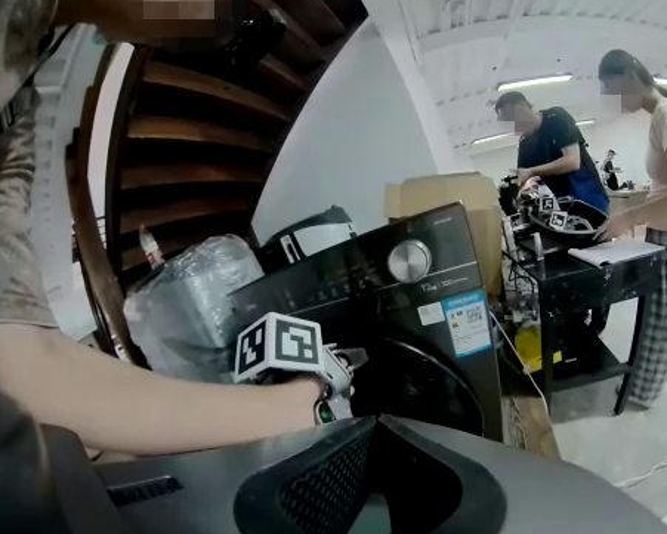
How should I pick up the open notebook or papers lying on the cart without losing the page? Lift it flat with both hands
How far does the dark washing machine @ x=404, y=301 lie from the point of view of this shot? No need to be exact. 0.3 meters.
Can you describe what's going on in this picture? Someone reaches toward a dark front-loading washing machine with a marker-covered device at their hand, while other people stand around a black cart in a workshop-like room with a wooden staircase.
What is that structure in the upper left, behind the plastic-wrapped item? A curved wooden staircase
